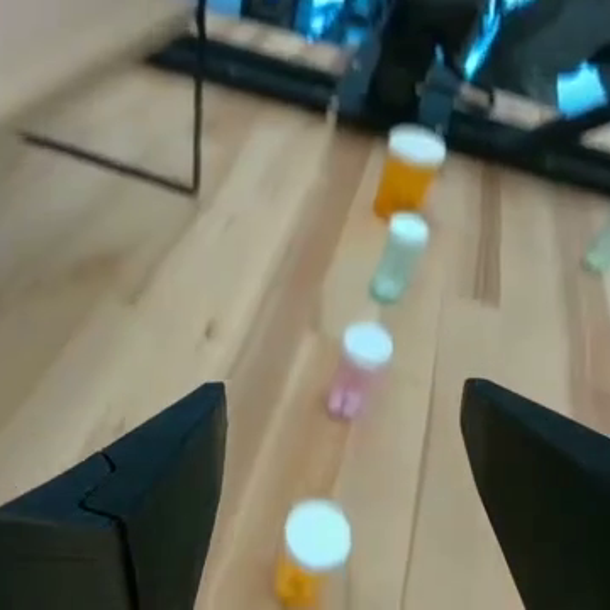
best vertical move in the frame to get closer to the white cap at [316, 526]: down
The correct sideways move for the gripper to line up with the small pink bottle is to the right.
Shifting the white cap at [316, 526] onto where the small pink bottle at [365, 344] is means going, along the camera's axes, 2.8 centimeters right, 6.7 centimeters up and 7.0 centimeters forward.
